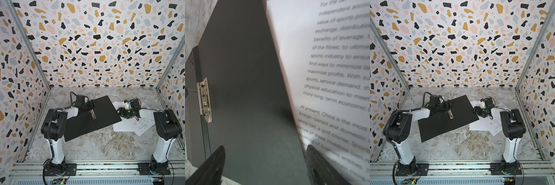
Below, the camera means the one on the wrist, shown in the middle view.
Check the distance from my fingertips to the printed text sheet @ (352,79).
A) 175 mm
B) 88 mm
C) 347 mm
B
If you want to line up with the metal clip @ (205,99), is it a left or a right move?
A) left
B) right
A
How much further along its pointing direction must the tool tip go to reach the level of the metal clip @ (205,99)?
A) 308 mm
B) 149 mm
B
